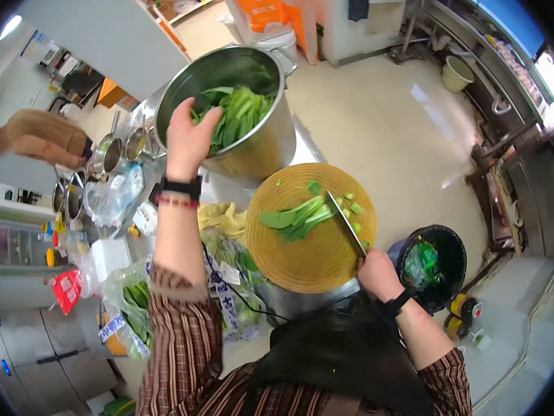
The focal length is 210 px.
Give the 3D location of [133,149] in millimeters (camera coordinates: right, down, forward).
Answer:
(-640, -268, 770)

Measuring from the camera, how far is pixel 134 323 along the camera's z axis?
44.6 centimetres

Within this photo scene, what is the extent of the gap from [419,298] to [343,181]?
0.795 metres

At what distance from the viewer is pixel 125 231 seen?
761mm

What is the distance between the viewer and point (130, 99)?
1.375 metres

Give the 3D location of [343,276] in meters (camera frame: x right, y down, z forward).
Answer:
(0.173, 0.177, 0.514)

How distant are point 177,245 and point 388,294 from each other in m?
0.381

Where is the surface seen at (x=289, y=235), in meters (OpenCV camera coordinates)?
(0.031, 0.067, 0.529)

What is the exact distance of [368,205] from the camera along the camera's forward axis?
1.700 feet

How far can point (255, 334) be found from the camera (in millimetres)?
499

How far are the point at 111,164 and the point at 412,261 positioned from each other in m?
1.693

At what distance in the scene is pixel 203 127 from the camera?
28.7 cm

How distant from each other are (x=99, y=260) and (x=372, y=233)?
0.933 m

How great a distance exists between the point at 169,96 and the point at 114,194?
427 mm

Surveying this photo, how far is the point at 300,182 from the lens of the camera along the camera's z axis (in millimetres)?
561

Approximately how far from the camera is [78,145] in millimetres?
992

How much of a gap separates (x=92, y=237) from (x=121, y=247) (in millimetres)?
467

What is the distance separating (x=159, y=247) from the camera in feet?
0.889
